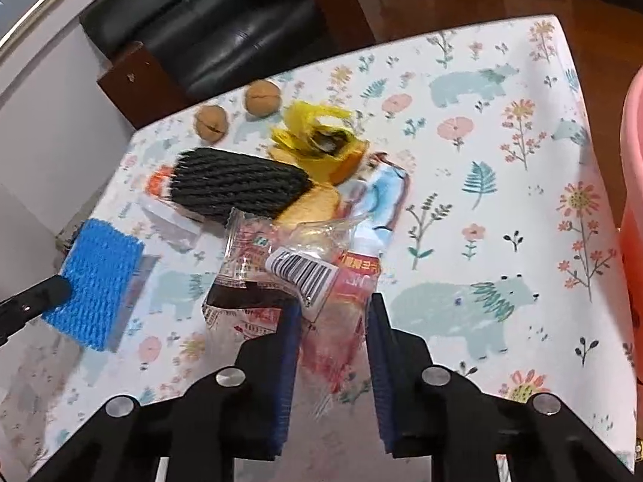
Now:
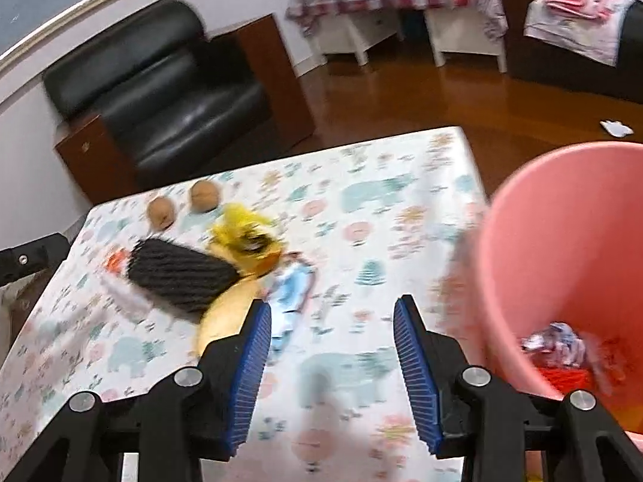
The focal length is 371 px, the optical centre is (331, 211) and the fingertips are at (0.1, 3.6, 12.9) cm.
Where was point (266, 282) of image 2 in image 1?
[346, 190]
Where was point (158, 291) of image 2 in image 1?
[208, 210]
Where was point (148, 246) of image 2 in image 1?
[194, 157]
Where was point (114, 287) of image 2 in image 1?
[157, 212]
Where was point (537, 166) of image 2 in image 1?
out of view
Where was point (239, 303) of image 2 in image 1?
[311, 219]
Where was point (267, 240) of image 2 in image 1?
[344, 138]
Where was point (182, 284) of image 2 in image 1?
[237, 200]
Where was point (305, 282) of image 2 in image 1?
[397, 190]
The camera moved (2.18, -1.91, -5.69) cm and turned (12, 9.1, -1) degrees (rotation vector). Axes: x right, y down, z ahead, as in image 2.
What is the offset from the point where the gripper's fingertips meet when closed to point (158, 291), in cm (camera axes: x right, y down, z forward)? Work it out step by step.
Match in image 1: (208, 210)
Lens distortion: too large to triangulate
Depth by eye ≈ 26.6 cm
Right of the camera ≈ -13.7 cm
Down from the camera ≈ 6.3 cm
Offset = (right, down, depth) - fingertips = (-13.7, 6.3, 26.6) - (0.1, 3.6, 12.9) = (-13.8, 2.7, 13.7) cm
Is that point where the fingertips would close? no
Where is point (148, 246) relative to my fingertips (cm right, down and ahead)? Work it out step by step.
Match in image 1: (194, 157)
Lens distortion: too large to triangulate
Depth by eye ≈ 29.0 cm
Right of the camera ≈ -15.7 cm
Down from the camera ≈ 2.9 cm
Offset = (right, down, depth) - fingertips = (-15.7, 2.9, 29.0) - (0.1, 3.6, 12.9) = (-15.8, -0.7, 16.1) cm
Is that point where the fingertips would close? no
